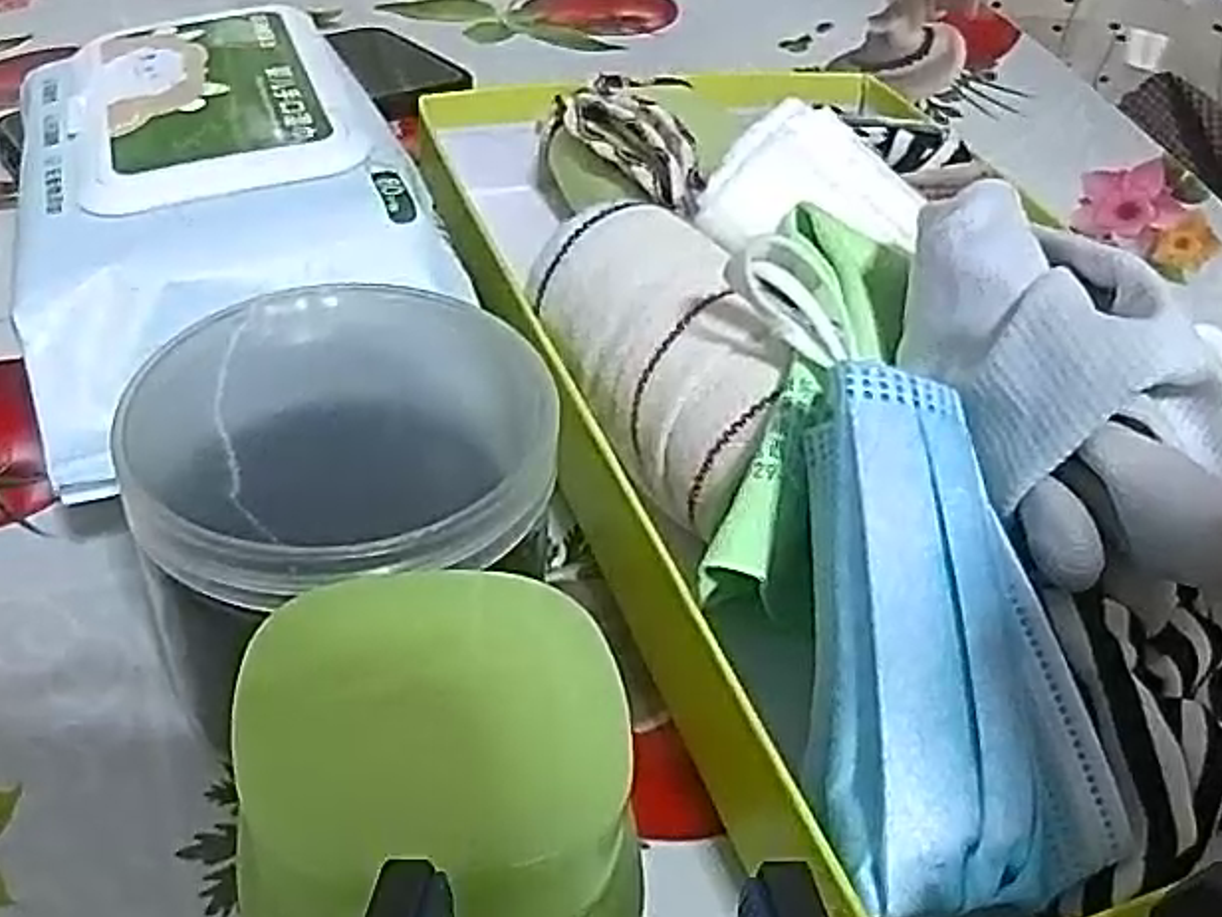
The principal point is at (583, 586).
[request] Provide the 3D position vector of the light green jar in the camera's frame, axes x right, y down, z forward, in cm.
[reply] (-1.7, 2.0, 13.8)
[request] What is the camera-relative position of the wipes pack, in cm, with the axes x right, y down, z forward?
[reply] (-7.9, -8.5, 23.1)
